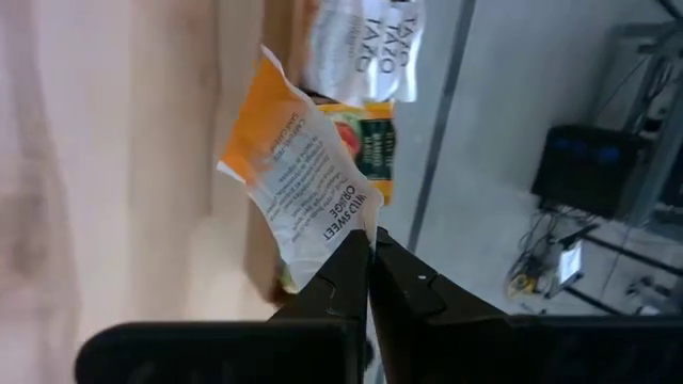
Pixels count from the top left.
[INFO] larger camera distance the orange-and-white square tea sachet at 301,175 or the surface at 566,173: surface at 566,173
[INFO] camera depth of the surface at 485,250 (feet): 7.3
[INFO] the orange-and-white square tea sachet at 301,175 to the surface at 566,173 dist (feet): 8.1
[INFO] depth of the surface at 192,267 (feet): 0.9
